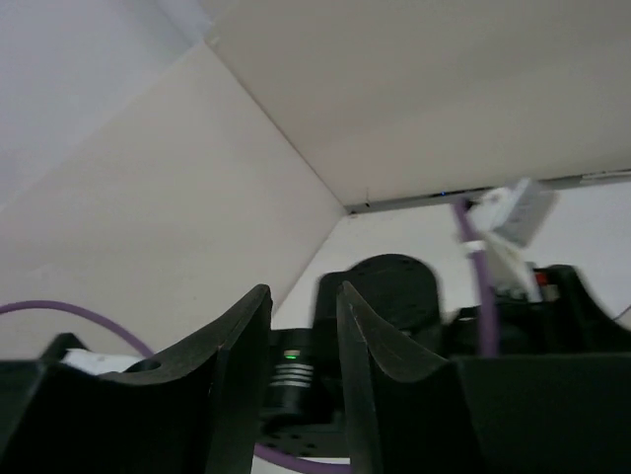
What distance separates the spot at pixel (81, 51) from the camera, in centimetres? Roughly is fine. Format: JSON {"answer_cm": 75}
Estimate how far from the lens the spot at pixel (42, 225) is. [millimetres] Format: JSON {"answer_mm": 691}
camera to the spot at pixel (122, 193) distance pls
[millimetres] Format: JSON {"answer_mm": 776}
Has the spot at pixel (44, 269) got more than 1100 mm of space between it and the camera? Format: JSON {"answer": false}
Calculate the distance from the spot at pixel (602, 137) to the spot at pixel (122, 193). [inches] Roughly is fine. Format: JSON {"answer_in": 34}
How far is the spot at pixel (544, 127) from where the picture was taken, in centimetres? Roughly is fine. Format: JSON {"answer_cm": 66}
